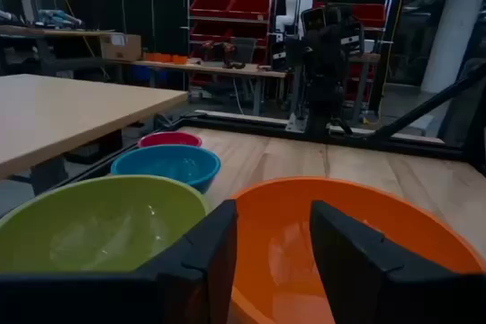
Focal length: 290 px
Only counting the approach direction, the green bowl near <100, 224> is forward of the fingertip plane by nineteen centimetres.
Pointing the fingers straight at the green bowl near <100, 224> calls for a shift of nineteen centimetres to the left and twelve centimetres down.
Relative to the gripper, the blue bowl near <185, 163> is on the left.
